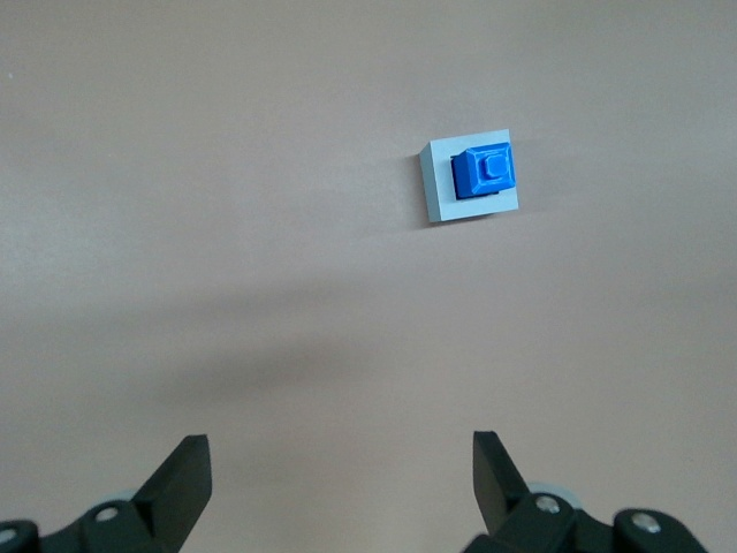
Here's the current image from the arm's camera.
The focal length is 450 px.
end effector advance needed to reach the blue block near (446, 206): 14.3 in
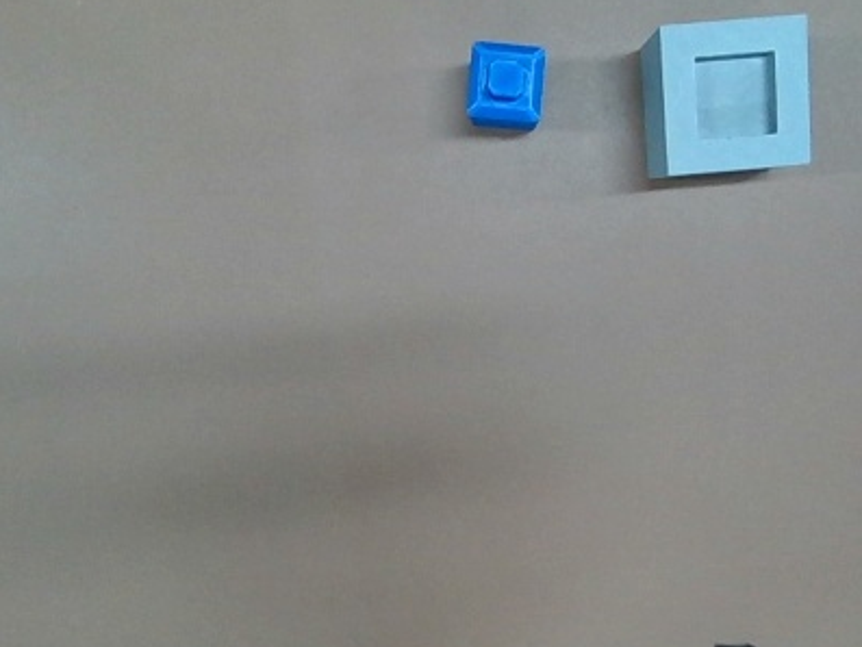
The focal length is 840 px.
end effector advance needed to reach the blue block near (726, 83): 15.3 in
